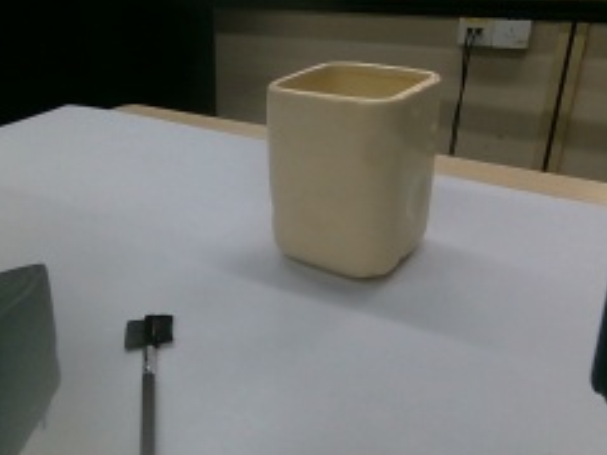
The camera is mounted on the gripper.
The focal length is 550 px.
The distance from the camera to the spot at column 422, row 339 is 0.29 m.
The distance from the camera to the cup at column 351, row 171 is 0.30 m.
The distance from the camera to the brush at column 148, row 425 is 0.23 m.
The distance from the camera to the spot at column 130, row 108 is 0.78 m.
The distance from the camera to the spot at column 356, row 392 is 0.25 m.
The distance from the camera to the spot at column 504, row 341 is 0.28 m.
